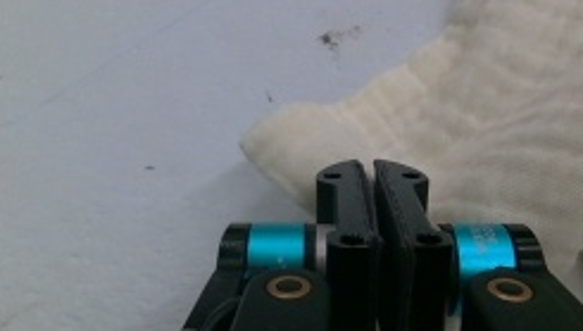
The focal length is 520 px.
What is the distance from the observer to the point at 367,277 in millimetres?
77

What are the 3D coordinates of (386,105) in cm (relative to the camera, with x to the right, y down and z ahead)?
(2.7, -1.7, 14.5)

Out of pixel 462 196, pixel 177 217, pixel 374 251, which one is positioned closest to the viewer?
pixel 374 251

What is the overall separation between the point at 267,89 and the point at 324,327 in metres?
0.101

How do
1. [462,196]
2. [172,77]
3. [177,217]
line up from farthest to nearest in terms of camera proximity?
1. [172,77]
2. [177,217]
3. [462,196]

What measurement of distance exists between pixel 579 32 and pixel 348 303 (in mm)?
121

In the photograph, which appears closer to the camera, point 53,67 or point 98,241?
point 98,241

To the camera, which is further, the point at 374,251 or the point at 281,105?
the point at 281,105

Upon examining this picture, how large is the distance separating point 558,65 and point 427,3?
0.045 m

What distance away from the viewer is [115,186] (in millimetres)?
143

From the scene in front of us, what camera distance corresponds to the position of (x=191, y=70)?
161 millimetres

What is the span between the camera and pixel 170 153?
147mm

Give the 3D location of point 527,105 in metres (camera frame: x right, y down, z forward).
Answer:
(0.061, -0.015, 0.131)

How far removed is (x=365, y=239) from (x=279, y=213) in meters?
0.044

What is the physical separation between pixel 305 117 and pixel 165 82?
0.052 m

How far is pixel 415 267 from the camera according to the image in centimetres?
7.6

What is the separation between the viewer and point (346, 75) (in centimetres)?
15.4

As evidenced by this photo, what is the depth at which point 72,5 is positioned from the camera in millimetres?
179

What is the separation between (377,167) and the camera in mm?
107

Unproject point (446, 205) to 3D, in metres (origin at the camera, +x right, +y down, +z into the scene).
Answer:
(0.035, 0.009, 0.116)

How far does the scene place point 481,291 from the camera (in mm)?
69

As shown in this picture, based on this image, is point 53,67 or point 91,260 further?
point 53,67

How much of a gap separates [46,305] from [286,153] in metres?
0.070
